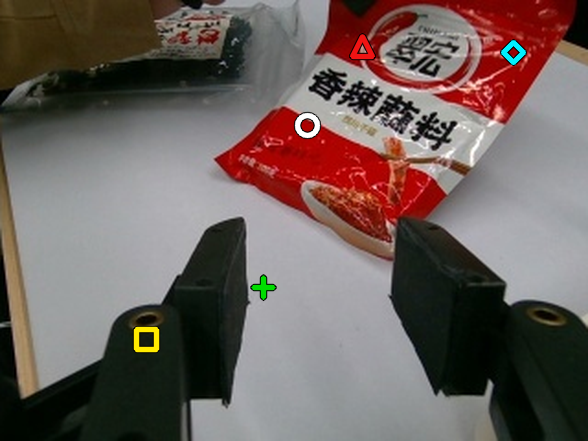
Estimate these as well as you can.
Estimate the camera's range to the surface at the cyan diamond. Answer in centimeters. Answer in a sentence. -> In this image, the depth of the surface at the cyan diamond is roughly 25.1 cm.
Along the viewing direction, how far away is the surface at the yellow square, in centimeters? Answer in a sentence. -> Along the camera's viewing axis, the surface at the yellow square is 6.3 cm out.
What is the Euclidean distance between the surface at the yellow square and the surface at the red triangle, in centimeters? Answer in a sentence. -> The estimated distance from the surface at the red triangle to the surface at the yellow square is 28.1 cm.
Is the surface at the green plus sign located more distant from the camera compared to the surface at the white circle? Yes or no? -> no
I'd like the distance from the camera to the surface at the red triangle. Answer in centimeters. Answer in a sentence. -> Relative to the camera, the surface at the red triangle sits at a depth of 29.2 cm.
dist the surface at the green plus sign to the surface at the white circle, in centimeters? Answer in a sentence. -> In the real scene, the surface at the green plus sign and the surface at the white circle are separated by 12.7 cm, point to point.
